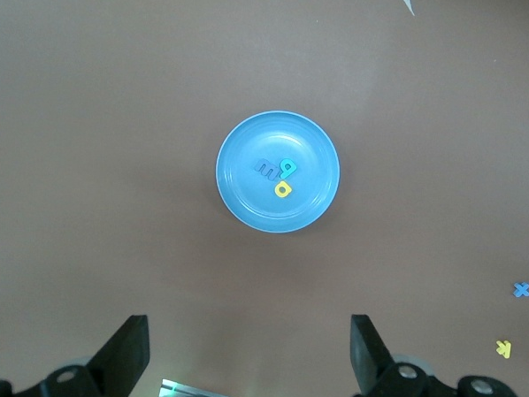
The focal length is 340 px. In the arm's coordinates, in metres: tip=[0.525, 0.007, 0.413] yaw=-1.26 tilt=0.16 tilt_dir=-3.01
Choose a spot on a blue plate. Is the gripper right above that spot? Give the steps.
Blue plate: pixel (279, 171)
Going straight down, the gripper lands at: (272, 170)
Error right in the image ≈ 0.010 m
Error up in the image ≈ 0.000 m
Image right, in the arm's axes = (cos(yaw), sin(yaw)) = (cos(-1.26), sin(-1.26)) = (0.306, -0.952)
Image up, in the arm's axes = (-sin(yaw), cos(yaw)) = (0.952, 0.306)
Move = error right × image right + error up × image up = 0.010 × (0.306, -0.952) + 0.000 × (0.952, 0.306) = (0.003, -0.010) m
Target = tip + move = (0.525, 0.007) + (0.003, -0.010) = (0.528, -0.003) m
Length of the move = √(0.003² + (-0.010)²) = 0.010 m
Lined up (within 0.02 m)? 0.010 < 0.02, so yes
